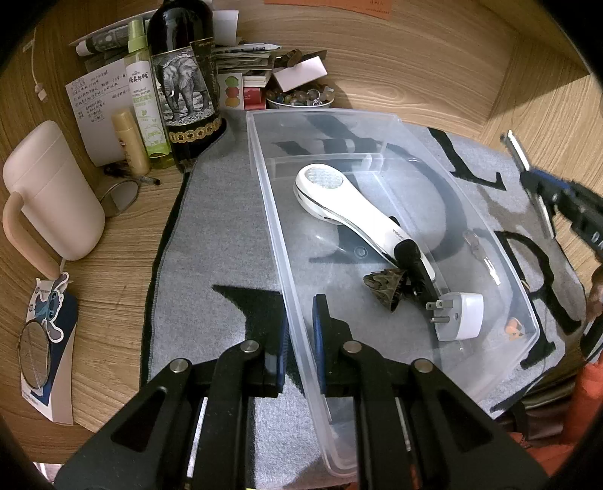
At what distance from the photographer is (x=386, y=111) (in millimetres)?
389

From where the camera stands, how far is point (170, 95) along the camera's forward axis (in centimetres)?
16.7

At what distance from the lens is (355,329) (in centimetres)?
16.1

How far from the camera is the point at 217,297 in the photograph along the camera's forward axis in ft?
0.548

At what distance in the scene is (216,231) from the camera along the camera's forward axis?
7.93 inches

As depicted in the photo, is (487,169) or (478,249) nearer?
(478,249)

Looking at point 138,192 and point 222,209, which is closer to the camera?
point 222,209

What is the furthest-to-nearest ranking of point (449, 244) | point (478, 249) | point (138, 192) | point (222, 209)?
point (138, 192) > point (222, 209) > point (449, 244) > point (478, 249)

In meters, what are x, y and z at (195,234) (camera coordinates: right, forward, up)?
(-0.097, 0.198, 0.009)

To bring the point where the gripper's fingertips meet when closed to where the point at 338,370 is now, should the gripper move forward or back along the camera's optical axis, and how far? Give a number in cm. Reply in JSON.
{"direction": "back", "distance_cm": 6.0}

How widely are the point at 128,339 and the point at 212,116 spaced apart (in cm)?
23.8

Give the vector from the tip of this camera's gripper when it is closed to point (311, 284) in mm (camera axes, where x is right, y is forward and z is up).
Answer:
(8, 50, 3)

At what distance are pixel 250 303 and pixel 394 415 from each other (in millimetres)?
136

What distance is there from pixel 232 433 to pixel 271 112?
22.2 centimetres

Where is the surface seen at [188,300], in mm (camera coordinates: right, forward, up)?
(-89, 163, -45)

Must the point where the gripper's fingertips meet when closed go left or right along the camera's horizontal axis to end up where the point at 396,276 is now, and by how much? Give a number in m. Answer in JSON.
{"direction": "right", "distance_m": 0.071}

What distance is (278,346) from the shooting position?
0.081 metres

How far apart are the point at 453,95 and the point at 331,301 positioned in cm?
50.4

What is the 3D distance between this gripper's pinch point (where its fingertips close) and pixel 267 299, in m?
0.047

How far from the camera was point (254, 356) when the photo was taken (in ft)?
0.240

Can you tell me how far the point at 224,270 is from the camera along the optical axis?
7.10 inches

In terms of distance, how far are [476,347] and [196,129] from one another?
13.98 inches

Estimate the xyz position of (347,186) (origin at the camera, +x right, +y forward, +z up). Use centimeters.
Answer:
(3.9, 19.0, 4.9)

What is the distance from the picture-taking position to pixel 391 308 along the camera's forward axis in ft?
0.541

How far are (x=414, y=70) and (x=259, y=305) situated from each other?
474mm

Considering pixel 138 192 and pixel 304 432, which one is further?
pixel 138 192

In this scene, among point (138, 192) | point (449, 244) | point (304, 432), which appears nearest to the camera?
point (304, 432)
